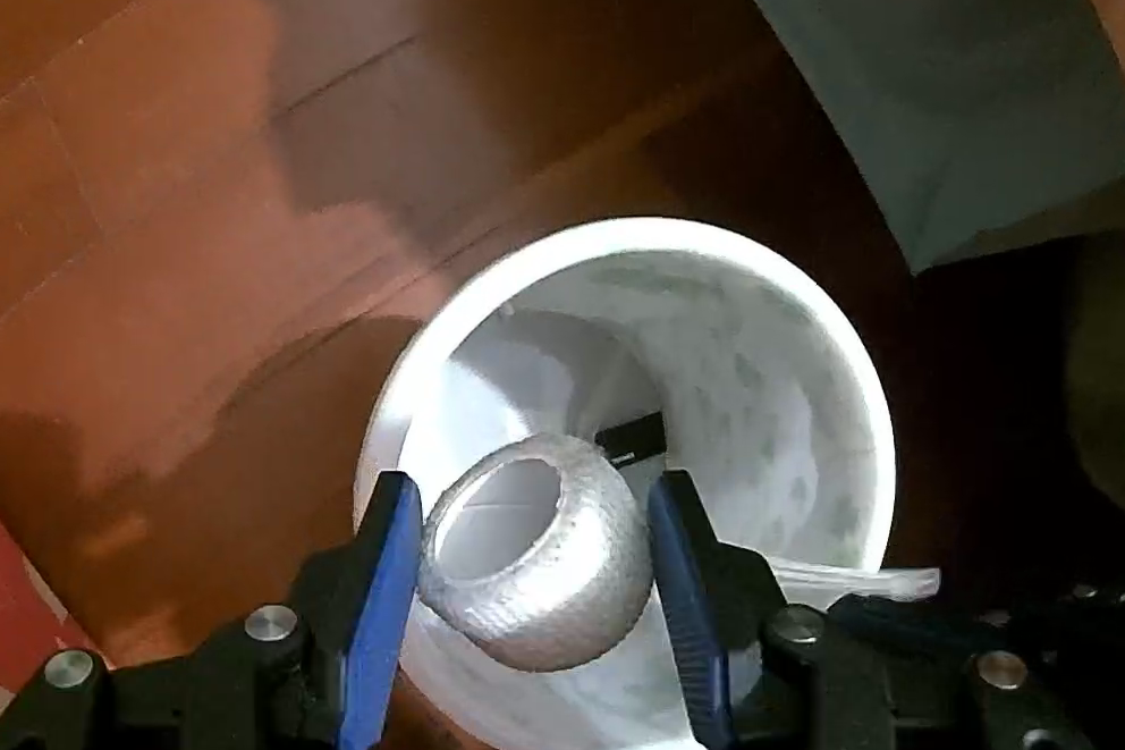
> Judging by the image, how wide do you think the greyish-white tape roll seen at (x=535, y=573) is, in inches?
Somewhere near 1.6 in.
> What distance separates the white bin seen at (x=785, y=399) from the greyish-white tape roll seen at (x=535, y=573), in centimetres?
They're about 20.1 cm apart.
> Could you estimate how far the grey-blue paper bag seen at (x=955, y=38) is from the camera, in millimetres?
I'd estimate 317 mm.
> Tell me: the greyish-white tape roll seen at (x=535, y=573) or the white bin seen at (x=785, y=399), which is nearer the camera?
Closer: the greyish-white tape roll
